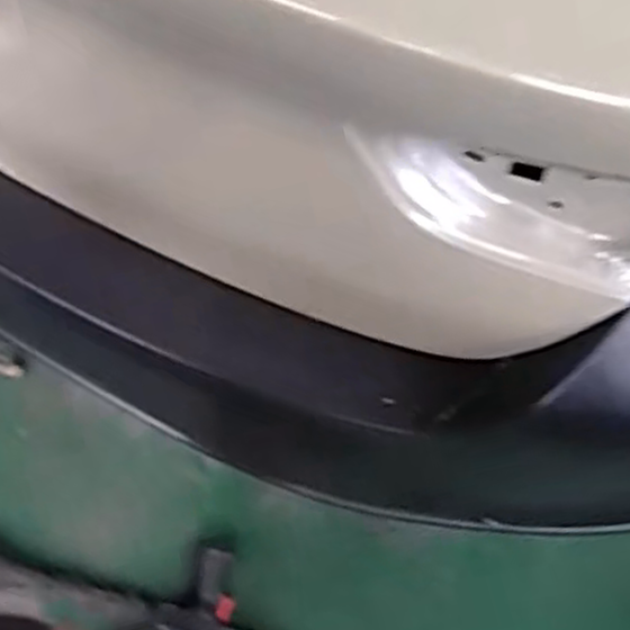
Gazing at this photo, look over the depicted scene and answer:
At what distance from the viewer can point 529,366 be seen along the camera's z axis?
2.422 feet

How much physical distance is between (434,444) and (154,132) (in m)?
0.36

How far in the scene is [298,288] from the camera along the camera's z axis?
2.570 ft

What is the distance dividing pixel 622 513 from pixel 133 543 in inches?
29.36

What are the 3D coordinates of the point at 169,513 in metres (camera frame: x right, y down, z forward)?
(-0.234, 0.320, 1.397)

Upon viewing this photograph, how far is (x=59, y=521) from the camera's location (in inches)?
54.81

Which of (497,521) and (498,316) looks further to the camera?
(497,521)

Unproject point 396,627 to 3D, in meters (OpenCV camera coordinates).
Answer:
(0.124, 0.474, 1.329)

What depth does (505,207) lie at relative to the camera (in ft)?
2.17

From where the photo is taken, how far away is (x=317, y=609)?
136.0cm

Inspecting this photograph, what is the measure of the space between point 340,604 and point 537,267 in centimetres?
85.5

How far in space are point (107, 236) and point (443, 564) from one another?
809 millimetres

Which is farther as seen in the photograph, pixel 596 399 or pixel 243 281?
pixel 243 281

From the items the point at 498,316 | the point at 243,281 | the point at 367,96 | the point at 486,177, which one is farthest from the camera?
the point at 243,281

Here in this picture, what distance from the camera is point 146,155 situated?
2.406 feet

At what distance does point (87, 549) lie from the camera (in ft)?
4.49

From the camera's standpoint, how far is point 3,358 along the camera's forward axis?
147.9cm

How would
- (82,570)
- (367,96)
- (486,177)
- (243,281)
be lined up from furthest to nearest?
(82,570) > (243,281) > (486,177) > (367,96)

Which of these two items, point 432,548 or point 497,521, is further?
point 432,548

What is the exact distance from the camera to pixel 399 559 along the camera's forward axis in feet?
4.50

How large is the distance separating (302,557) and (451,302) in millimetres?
793

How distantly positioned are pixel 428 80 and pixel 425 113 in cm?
3.3

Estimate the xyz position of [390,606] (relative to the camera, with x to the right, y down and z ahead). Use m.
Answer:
(0.116, 0.448, 1.344)
